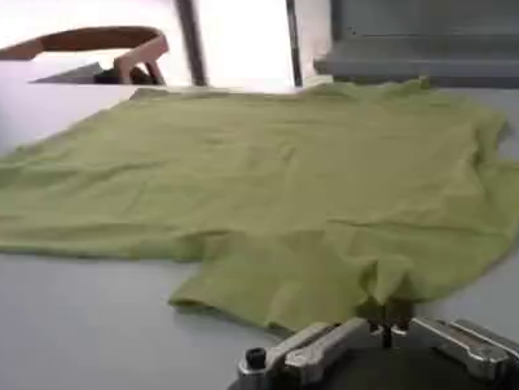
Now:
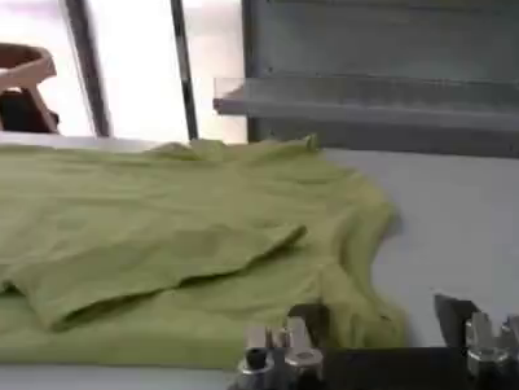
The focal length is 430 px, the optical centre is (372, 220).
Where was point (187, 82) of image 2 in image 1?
[294, 46]
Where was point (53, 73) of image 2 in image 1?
[167, 49]
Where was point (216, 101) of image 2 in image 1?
[315, 62]
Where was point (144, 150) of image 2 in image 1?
[297, 93]
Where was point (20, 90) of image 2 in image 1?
[144, 64]
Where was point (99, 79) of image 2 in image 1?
[200, 53]
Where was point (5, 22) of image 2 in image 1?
[125, 7]
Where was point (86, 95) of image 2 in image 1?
[190, 67]
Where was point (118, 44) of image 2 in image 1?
[217, 19]
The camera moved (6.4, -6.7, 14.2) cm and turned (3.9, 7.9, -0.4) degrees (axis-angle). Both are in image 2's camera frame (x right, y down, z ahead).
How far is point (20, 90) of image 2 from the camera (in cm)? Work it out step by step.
Same point in image 1: (144, 64)
Lens distortion: too large to triangulate
Depth by eye ≈ 133.3 cm
